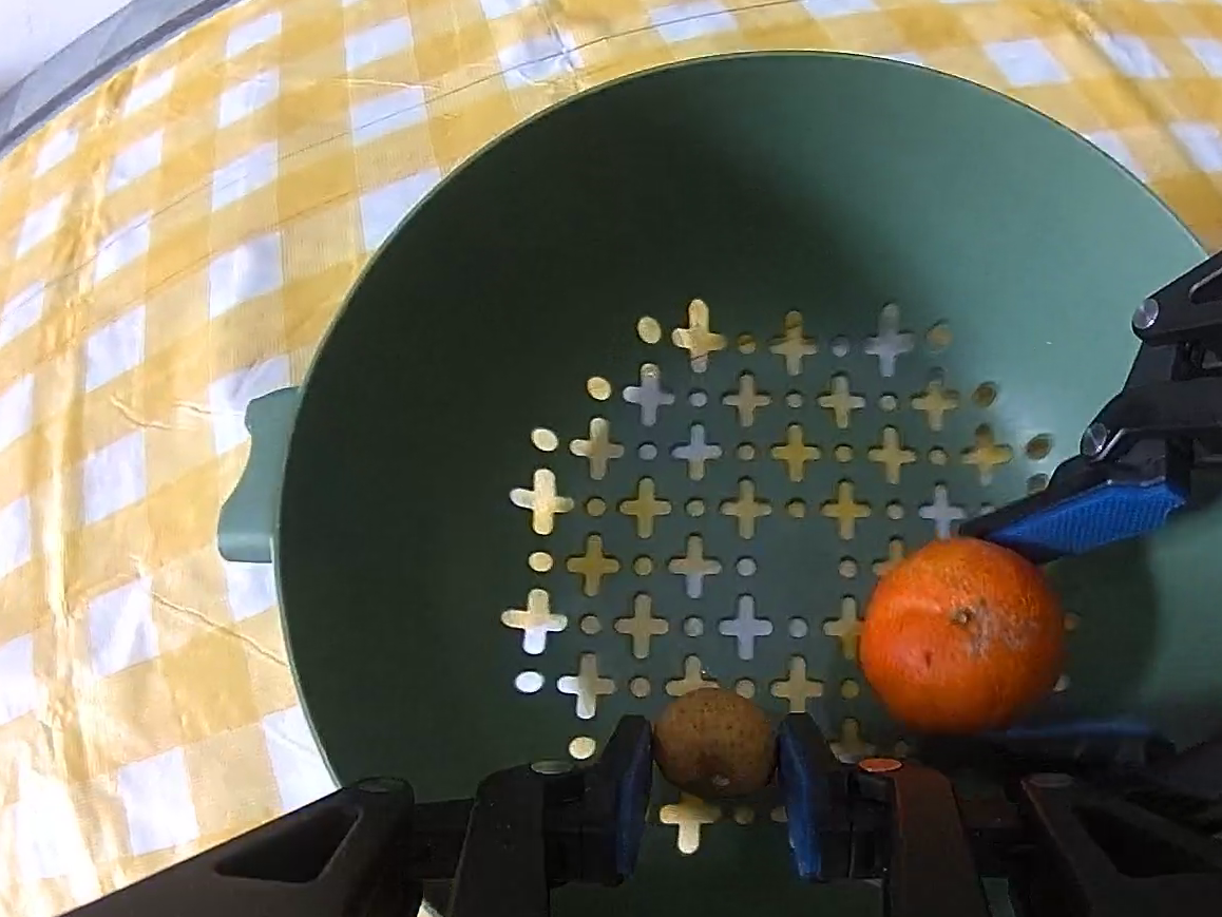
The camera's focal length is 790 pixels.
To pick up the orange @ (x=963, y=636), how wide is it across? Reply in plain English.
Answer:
Measured across, the orange @ (x=963, y=636) comes to 43 millimeters.
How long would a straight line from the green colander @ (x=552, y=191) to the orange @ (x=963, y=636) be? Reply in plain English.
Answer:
Going straight from the green colander @ (x=552, y=191) to the orange @ (x=963, y=636) covers 128 millimeters.
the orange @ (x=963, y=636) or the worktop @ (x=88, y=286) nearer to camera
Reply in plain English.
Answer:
The orange @ (x=963, y=636) and the worktop @ (x=88, y=286) differ in depth, and the closer of them is the orange.
